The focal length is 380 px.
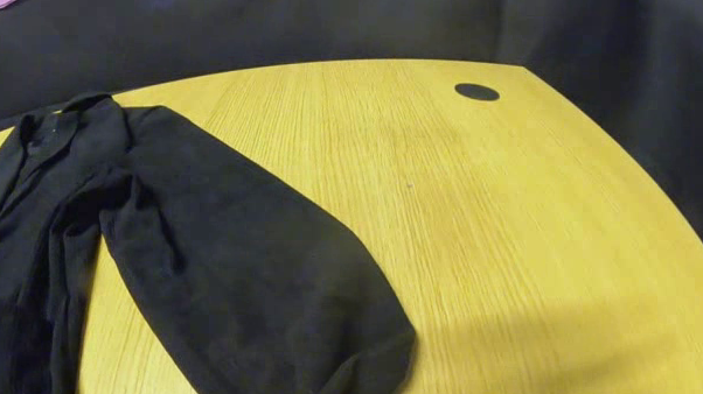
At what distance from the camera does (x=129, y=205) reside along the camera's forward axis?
10.09 inches

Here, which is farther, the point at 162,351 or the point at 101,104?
the point at 101,104

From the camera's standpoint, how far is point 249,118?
40.2cm

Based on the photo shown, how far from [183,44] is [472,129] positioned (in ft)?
1.773

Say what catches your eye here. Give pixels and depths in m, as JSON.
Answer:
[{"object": "wooden table", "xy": [566, 297], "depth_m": 0.205}]

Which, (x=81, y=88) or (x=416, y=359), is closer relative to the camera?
(x=416, y=359)

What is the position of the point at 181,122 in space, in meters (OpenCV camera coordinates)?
(-0.176, -0.100, 0.382)

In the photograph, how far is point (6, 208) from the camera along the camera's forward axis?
0.271 meters

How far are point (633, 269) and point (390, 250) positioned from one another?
7.30 inches

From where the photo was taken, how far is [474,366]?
17.0 cm

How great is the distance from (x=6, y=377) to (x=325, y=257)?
0.724ft

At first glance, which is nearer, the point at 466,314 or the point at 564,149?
the point at 466,314

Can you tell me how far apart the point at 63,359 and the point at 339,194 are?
0.744ft

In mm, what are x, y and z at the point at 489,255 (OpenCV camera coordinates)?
(89, 38, 233)

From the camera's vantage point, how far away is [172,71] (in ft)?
2.122

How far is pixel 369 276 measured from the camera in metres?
0.210

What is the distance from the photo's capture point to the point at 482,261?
229 mm

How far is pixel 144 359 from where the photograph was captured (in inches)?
6.67
